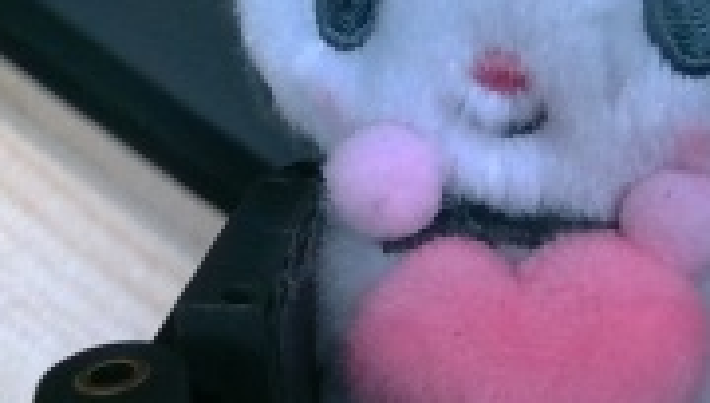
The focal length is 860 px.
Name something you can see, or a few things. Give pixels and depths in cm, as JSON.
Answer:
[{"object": "plush toy", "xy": [542, 215], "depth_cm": 6.7}]

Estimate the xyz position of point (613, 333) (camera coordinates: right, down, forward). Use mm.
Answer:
(19, 10, 62)

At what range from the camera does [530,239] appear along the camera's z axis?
0.068 m

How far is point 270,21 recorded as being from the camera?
0.071 m

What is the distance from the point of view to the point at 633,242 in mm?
64

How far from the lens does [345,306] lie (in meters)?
0.079

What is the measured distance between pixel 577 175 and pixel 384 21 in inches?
0.75

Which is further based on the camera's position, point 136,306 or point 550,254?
point 136,306

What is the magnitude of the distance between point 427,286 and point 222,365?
0.71 inches

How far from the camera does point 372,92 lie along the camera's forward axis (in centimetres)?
6.9

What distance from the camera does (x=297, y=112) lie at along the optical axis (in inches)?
2.92

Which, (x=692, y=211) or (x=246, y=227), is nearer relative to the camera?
(x=692, y=211)

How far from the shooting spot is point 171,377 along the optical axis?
0.069 metres

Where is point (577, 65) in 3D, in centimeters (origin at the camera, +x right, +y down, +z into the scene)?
(1.6, -1.0, 6.1)

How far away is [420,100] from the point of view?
67 millimetres

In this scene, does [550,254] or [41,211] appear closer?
[550,254]

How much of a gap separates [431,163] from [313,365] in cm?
2.4

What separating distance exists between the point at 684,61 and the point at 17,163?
15.1cm
